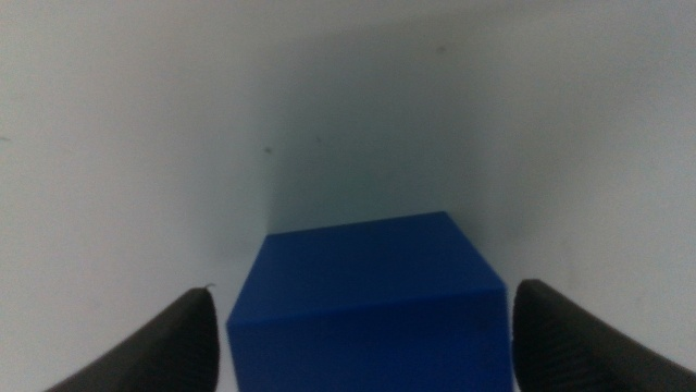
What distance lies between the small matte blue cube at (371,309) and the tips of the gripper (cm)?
1.9
